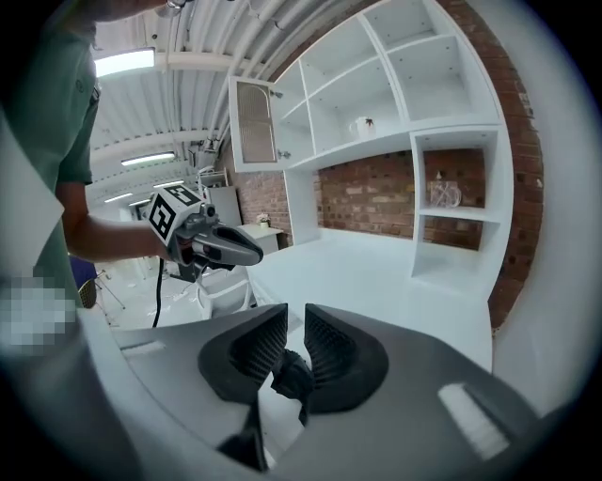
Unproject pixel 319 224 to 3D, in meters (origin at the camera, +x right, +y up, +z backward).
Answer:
(0.172, 0.093, -1.165)

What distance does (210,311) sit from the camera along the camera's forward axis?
2.552ft

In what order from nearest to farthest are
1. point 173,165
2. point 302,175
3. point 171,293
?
point 302,175 < point 171,293 < point 173,165

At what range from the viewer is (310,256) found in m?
0.782

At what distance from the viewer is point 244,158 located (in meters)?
0.692

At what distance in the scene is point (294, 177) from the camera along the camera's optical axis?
35.23 inches

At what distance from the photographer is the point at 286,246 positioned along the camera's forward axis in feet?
5.530

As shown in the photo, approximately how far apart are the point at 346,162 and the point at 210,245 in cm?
89.9

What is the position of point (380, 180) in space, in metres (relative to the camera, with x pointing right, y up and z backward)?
(0.450, 0.305, -0.694)

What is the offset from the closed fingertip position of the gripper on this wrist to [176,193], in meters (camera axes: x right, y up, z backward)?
(-0.196, 0.123, -0.084)

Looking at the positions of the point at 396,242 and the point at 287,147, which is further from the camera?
the point at 287,147

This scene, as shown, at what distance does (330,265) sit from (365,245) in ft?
0.940

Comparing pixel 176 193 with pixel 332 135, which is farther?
pixel 332 135

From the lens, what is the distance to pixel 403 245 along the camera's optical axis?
611 millimetres

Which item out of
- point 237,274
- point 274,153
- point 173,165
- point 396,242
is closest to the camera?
point 396,242

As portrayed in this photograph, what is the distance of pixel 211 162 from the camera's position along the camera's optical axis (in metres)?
3.561

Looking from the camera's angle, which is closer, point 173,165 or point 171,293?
point 171,293

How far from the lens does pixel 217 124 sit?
7.300 feet

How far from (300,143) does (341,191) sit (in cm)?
42.6

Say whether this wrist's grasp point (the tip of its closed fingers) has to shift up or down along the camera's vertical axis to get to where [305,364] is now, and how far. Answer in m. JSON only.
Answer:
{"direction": "down", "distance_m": 0.299}

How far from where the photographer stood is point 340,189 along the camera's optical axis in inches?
36.13

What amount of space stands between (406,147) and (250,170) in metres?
0.762

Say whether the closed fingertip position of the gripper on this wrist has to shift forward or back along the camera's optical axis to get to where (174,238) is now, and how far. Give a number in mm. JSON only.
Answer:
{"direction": "forward", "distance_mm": 64}

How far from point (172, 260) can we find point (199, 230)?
0.067 metres

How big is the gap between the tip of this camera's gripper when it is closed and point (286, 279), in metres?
0.505

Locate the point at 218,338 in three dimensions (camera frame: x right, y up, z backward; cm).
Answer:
(-4.6, -5.9, -6.6)
